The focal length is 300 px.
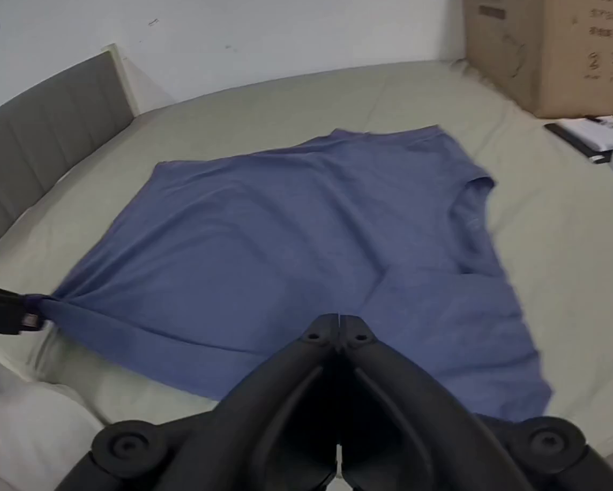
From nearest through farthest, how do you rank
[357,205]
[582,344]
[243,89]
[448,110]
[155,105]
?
1. [582,344]
2. [357,205]
3. [448,110]
4. [243,89]
5. [155,105]

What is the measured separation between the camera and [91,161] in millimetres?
912

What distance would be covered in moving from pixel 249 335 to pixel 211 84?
1204 mm

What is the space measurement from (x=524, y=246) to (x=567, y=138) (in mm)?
331

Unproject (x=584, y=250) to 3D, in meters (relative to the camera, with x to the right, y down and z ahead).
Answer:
(0.332, 0.024, 0.266)

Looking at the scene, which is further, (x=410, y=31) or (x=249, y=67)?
(x=249, y=67)

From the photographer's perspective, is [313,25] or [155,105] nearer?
[313,25]

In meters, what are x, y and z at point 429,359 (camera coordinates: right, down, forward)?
(0.104, 0.104, 0.244)

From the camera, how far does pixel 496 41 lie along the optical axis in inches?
23.25

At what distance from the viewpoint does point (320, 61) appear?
3.372ft

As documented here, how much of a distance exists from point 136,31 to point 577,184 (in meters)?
1.61

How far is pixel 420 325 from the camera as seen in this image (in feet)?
0.88

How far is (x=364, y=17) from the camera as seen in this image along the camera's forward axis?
0.88 metres

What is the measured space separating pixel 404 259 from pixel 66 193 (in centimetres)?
94.9

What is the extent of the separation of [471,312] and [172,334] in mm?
318

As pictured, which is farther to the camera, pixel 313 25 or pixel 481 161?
pixel 313 25

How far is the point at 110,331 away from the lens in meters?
0.34

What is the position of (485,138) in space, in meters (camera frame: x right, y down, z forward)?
(0.330, -0.188, 0.473)

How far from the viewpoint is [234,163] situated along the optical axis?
0.58m

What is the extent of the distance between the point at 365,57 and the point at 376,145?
2.361 feet

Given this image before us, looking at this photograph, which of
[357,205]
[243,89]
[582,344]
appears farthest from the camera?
[243,89]

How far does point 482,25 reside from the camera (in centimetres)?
65.4

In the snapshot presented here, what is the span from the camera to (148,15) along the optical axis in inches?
37.19
